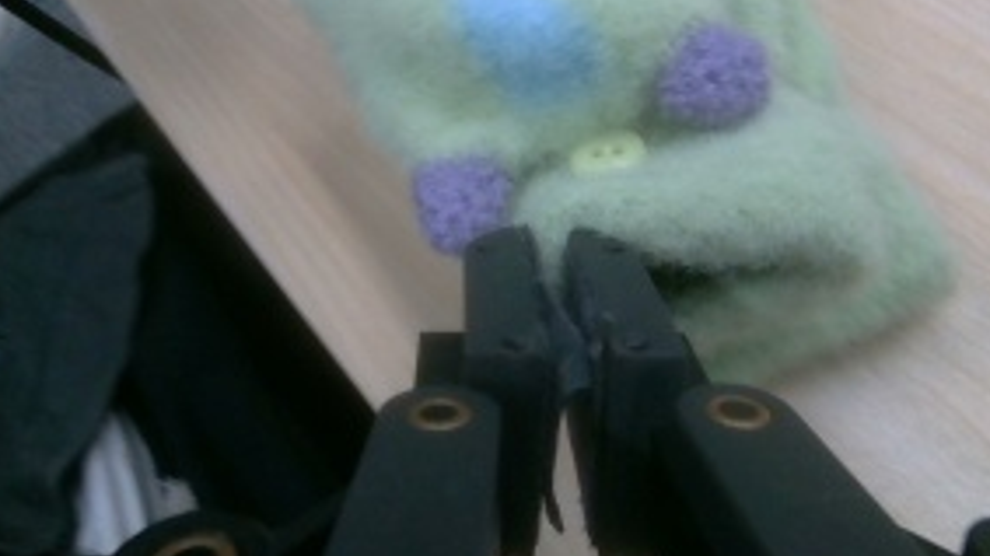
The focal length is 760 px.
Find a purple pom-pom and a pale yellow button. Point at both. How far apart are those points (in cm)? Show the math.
Purple pom-pom: pixel (715, 75), depth ≈ 9.4 cm
Pale yellow button: pixel (613, 152), depth ≈ 9.9 cm
Offset across the image ≈ 1.5 cm
Depth offset = 9.9 - 9.4 = 0.5 cm
Straight-line distance = √(offset across the image² + depth offset²) = √(1.5² + 0.5²) = 1.6 cm
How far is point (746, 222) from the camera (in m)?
0.09
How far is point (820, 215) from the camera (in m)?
0.09
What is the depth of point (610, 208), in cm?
9.3
